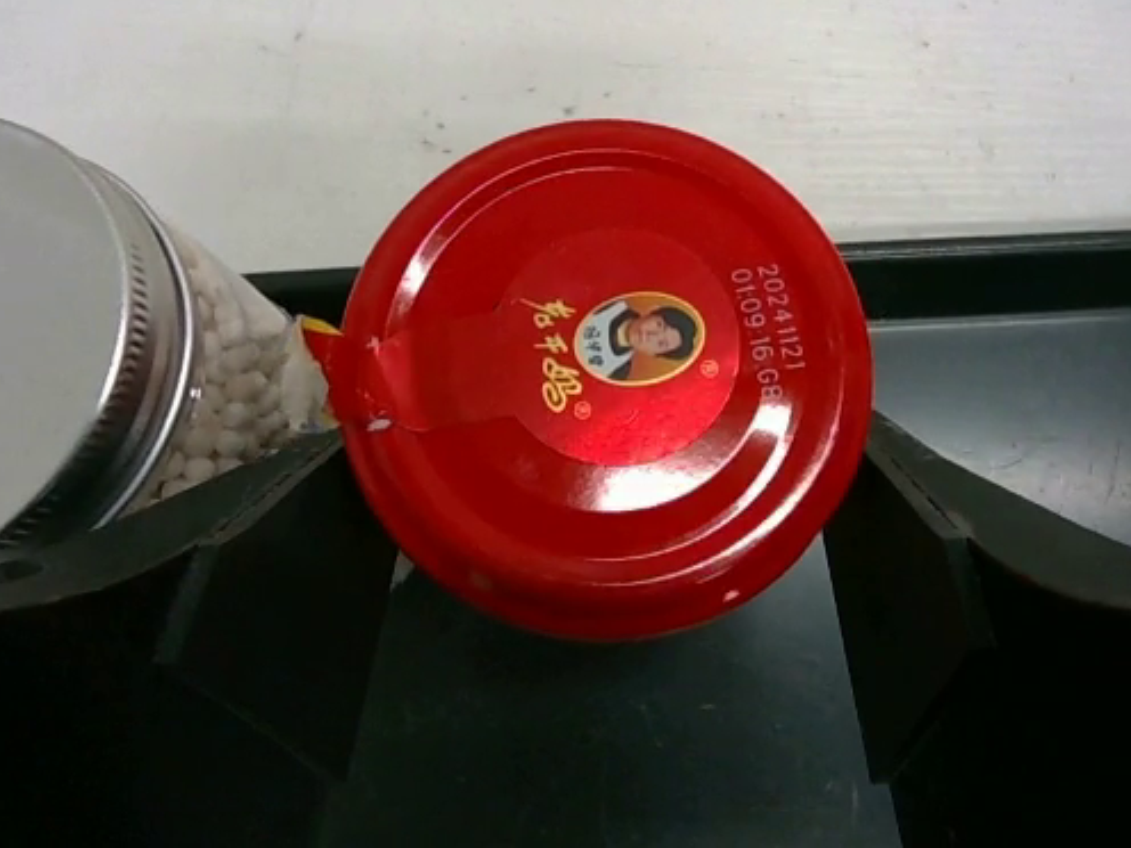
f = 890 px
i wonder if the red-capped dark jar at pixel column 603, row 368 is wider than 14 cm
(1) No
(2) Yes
1
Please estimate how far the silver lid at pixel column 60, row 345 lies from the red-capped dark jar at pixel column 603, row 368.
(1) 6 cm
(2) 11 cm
1
